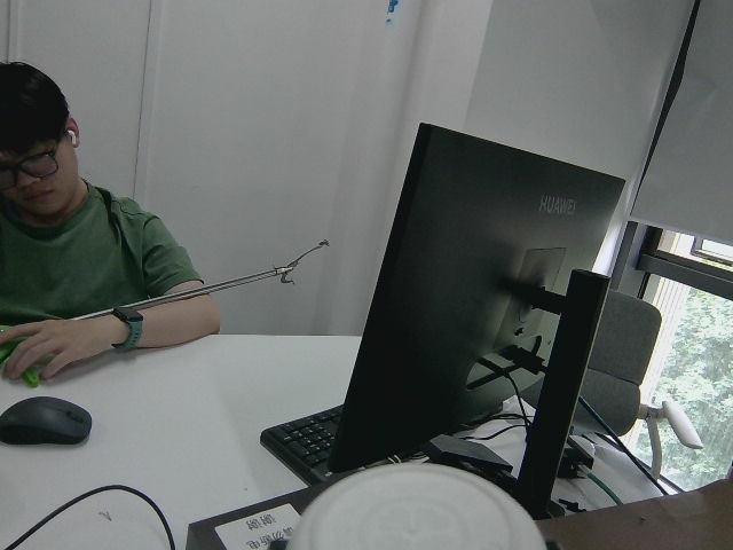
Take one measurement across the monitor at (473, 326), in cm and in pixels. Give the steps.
Real size ≈ 31.4 cm
Opposite edges: (445, 432), (522, 150)
Apparent size = sqrt((522 - 445)^2 + (432 - 150)^2) = 292 px
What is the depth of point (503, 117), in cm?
182.5
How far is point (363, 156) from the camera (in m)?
2.050
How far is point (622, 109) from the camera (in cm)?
205.8
